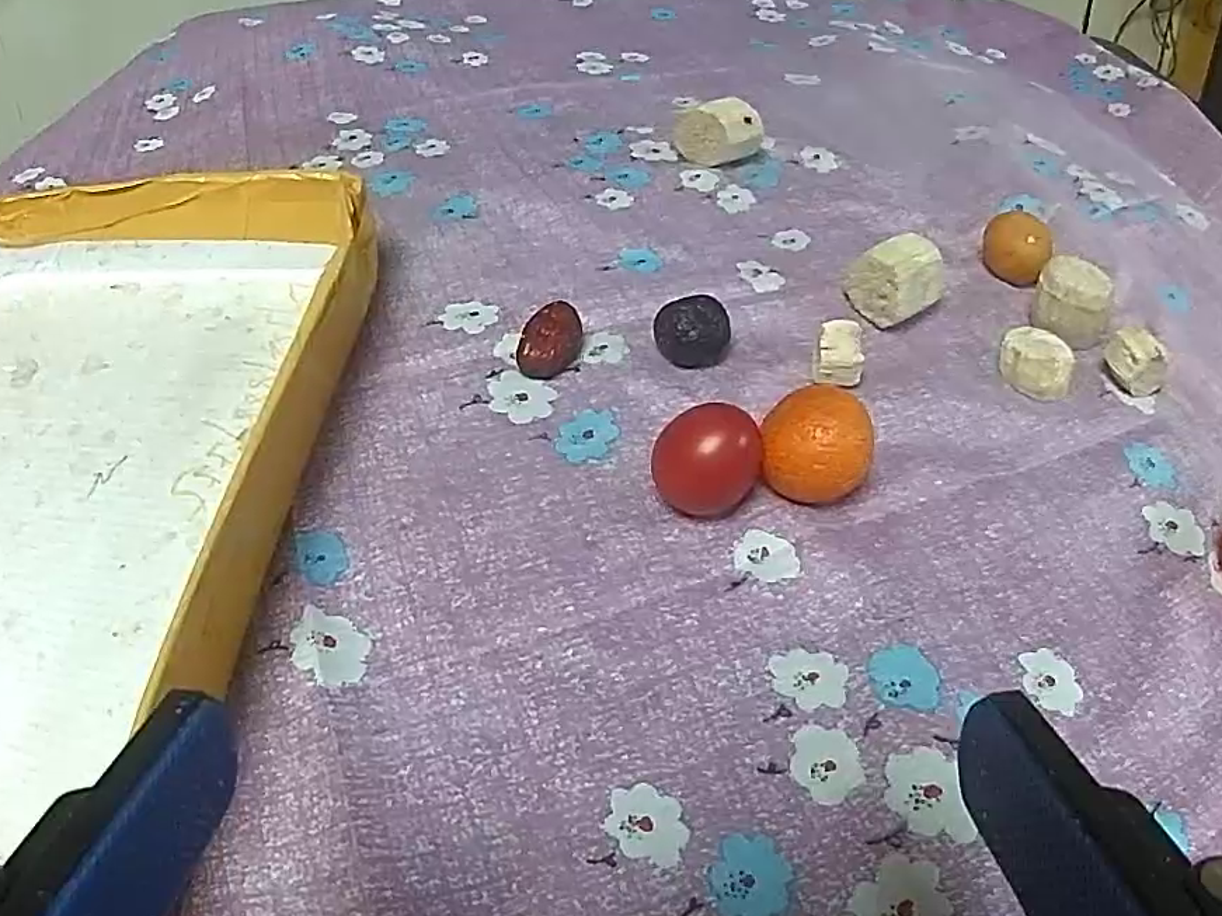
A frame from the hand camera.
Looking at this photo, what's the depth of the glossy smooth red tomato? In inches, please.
Approximately 9.0 inches.
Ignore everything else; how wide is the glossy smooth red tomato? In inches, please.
Somewhere near 1.2 inches.
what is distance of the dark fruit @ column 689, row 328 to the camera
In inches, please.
Looks like 11.0 inches.
